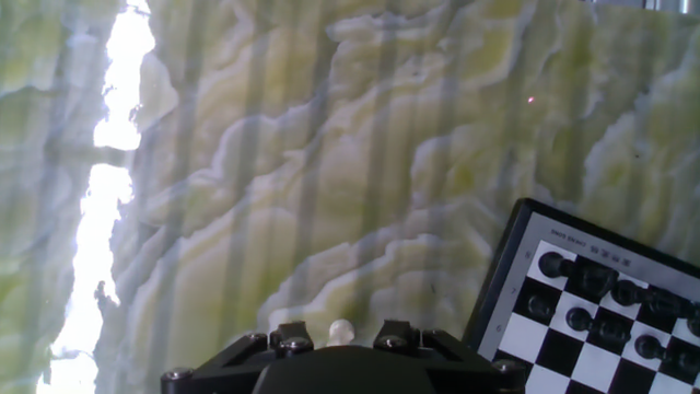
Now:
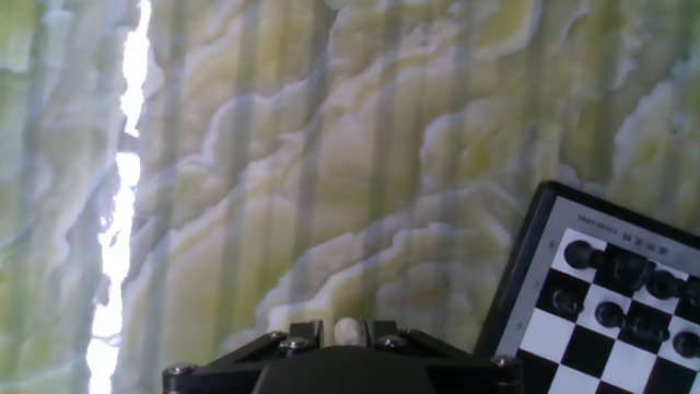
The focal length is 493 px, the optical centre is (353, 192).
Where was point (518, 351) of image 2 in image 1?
[497, 352]
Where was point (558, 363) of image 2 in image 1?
[532, 363]
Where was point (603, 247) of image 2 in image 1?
[573, 259]
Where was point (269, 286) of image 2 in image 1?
[271, 290]
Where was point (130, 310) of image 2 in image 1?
[139, 312]
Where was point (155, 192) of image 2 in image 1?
[167, 202]
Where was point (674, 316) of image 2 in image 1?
[636, 321]
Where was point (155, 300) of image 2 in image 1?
[164, 303]
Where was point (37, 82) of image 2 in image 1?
[60, 99]
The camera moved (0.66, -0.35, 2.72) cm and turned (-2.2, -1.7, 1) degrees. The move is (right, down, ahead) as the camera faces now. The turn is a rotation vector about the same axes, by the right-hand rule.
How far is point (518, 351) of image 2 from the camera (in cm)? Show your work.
In image 1: (497, 352)
Lens distortion: small
Corrected for the turn = (497, 352) rotated by (2.2, 1.7, -1) degrees = (514, 330)
Parallax in y = 330 - 351 = -21 px
Pixels from centre = 330 - 192 = 138 px
Depth = (focal length * move down - pixels from centre * move ahead) / parallax = (493 * (-0.35) - 138 * 2.72) / (-21) = (-172.55 - 375.36) / (-21) = -547.91 / (-21) = 26.1 cm
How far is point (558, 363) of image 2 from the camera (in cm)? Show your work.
In image 1: (532, 363)
Lens distortion: small
Corrected for the turn = (532, 363) rotated by (2.2, 1.7, -1) degrees = (549, 341)
Parallax in y = 341 - 363 = -22 px
Pixels from centre = 341 - 192 = 149 px
Depth = (focal length * move down - pixels from centre * move ahead) / parallax = (493 * (-0.35) - 149 * 2.72) / (-22) = (-172.55 - 405.28) / (-22) = -577.83 / (-22) = 26.3 cm
